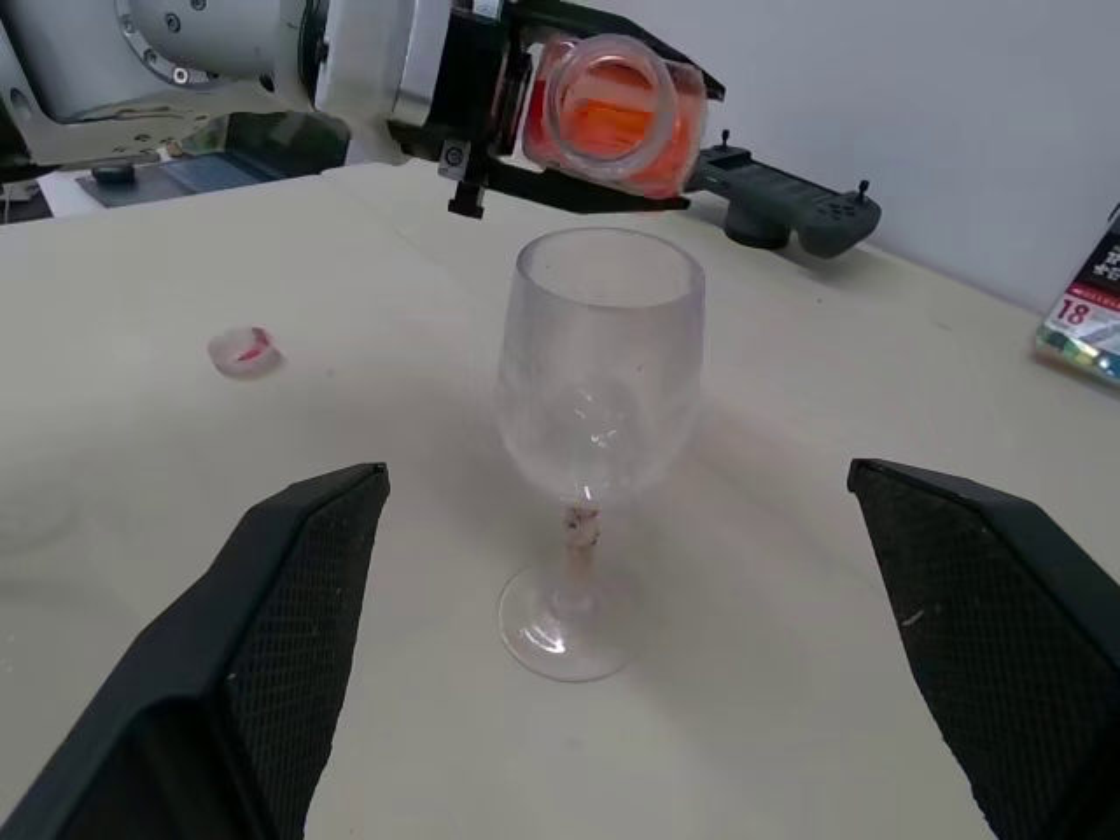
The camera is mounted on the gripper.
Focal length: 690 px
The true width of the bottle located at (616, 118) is 2.2in.
